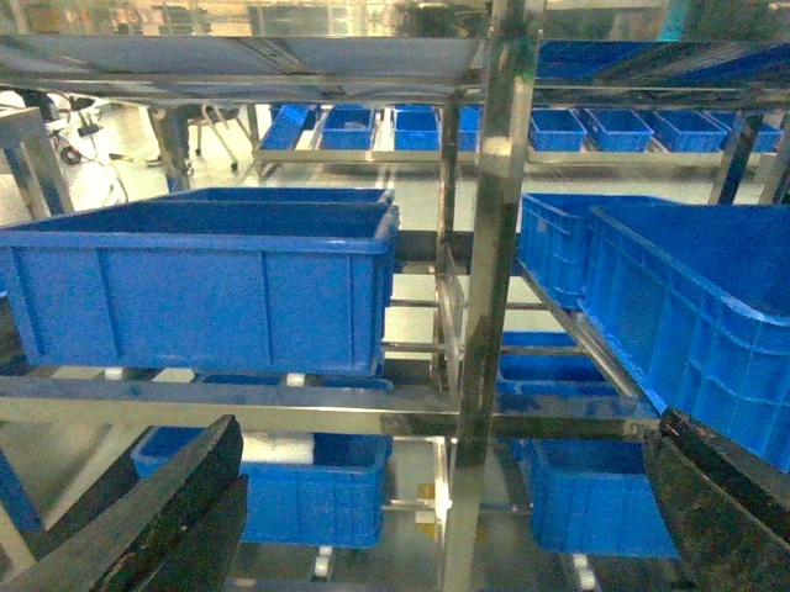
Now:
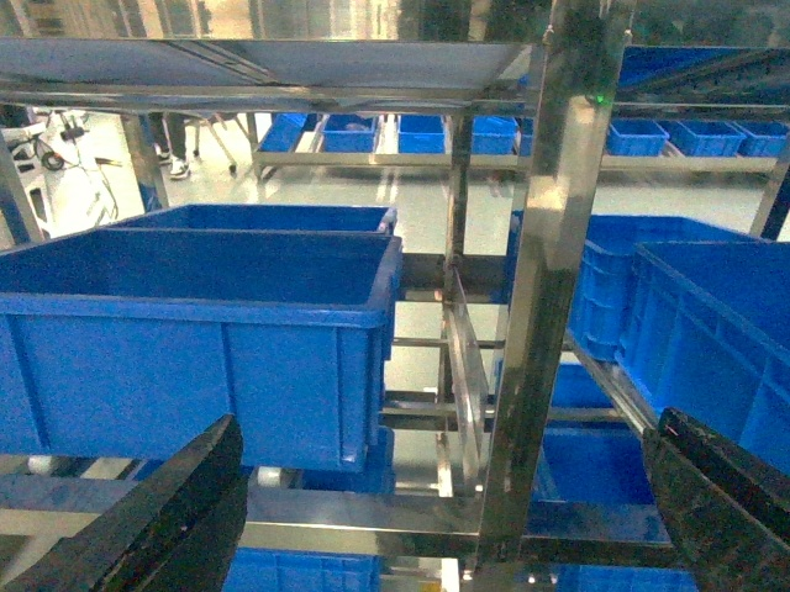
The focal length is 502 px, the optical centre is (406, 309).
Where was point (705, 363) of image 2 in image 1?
[636, 288]
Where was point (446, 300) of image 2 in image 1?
[438, 272]
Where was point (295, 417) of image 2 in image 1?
[317, 329]
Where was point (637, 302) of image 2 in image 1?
[592, 253]
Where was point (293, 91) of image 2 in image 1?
[310, 80]
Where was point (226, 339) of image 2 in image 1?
[264, 266]
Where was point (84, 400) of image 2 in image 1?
[152, 318]
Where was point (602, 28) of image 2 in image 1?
[525, 29]
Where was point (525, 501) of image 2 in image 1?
[492, 380]
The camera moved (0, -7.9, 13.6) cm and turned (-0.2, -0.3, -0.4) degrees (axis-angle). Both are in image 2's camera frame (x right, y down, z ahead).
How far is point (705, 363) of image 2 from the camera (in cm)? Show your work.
Match in image 1: (636, 288)
Lens distortion: small
Corrected for the turn = (636, 288) rotated by (0.2, 0.3, 0.4) degrees = (639, 288)
Parallax in y = 288 - 363 = -75 px
Pixels from centre = 288 - 309 = -21 px
Depth = (focal length × move down - pixels from centre × move ahead) / parallax = (502 × (-7.9) - (-21) × 13.6) / (-75) = (-3965.8 - (-285.6)) / (-75) = -3680.2 / (-75) = 49.1 cm
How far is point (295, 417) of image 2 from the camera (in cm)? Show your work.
Match in image 1: (317, 329)
Lens distortion: small
Corrected for the turn = (317, 329) rotated by (0.2, 0.3, 0.4) degrees = (320, 327)
Parallax in y = 327 - 417 = -90 px
Pixels from centre = 327 - 309 = 18 px
Depth = (focal length × move down - pixels from centre × move ahead) / parallax = (502 × (-7.9) - 18 × 13.6) / (-90) = (-3965.8 - 244.8) / (-90) = -4210.6 / (-90) = 46.8 cm
